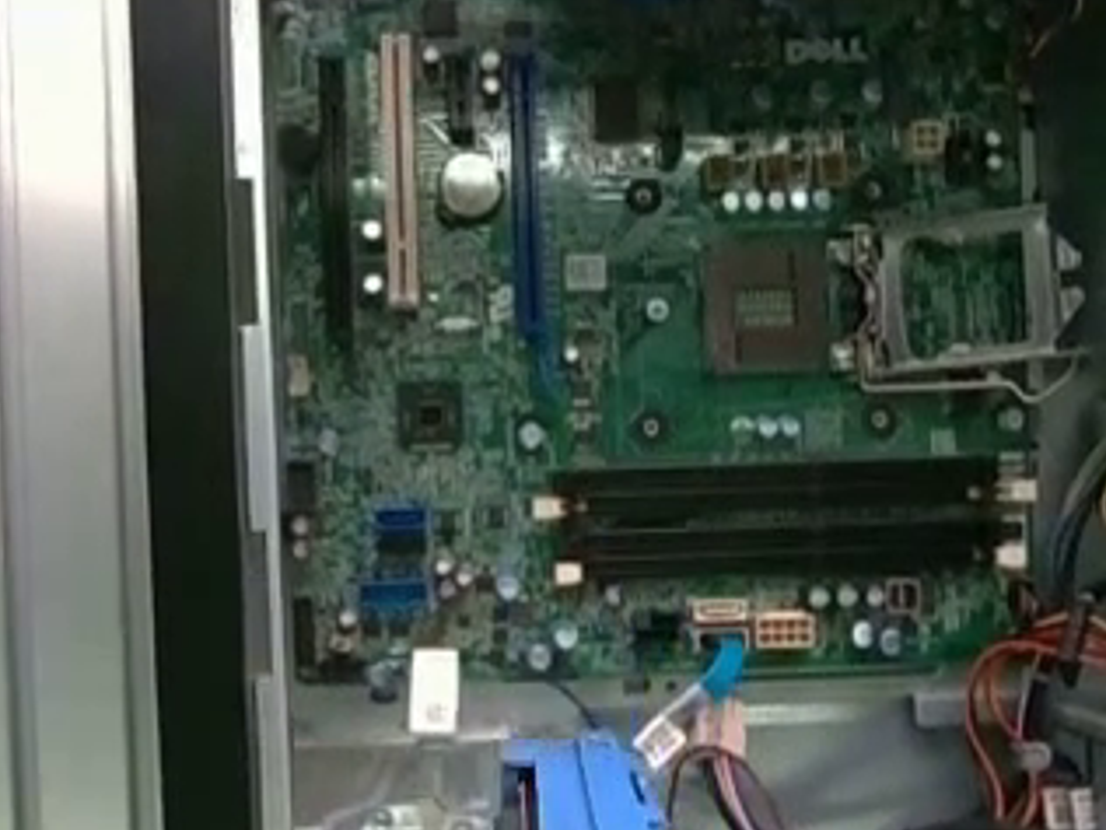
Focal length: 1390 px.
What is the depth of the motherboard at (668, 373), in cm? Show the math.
Real size ≈ 21.7 cm
Endpoints: (668, 5), (668, 674)
Size in pixels = 674 − 5 = 669 px
Depth = focal length × real size / size in pixels = 1390 × 21.7 / 669 = 45.1 cm
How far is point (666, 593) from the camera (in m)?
0.448
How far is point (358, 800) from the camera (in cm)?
36.5
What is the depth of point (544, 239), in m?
0.448
